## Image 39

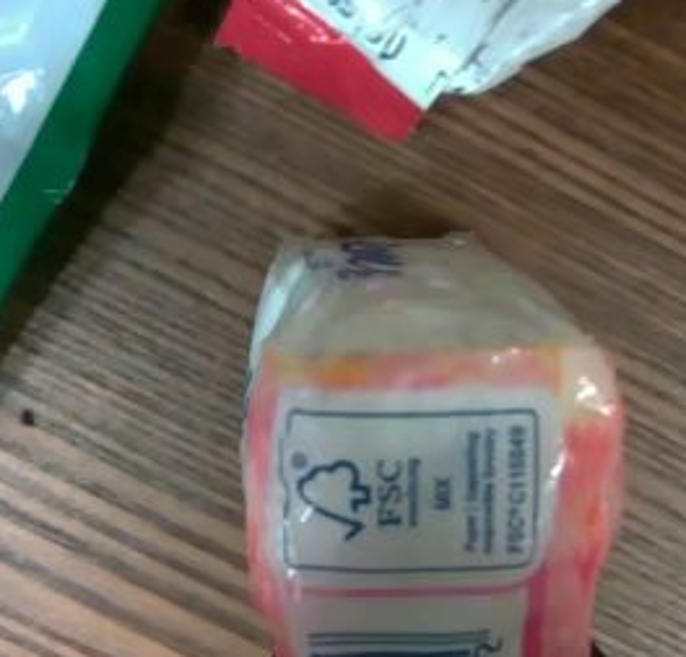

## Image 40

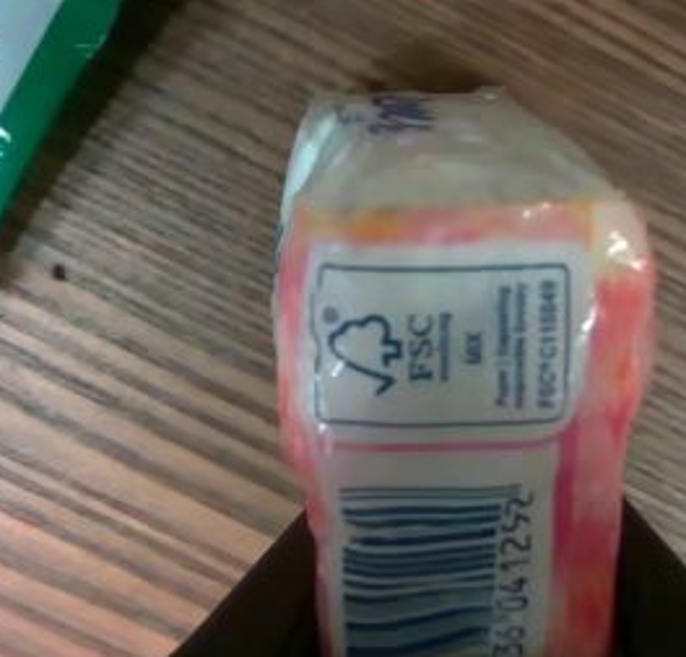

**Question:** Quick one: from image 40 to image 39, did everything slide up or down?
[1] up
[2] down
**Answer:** 2

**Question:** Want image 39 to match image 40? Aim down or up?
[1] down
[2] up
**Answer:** 1

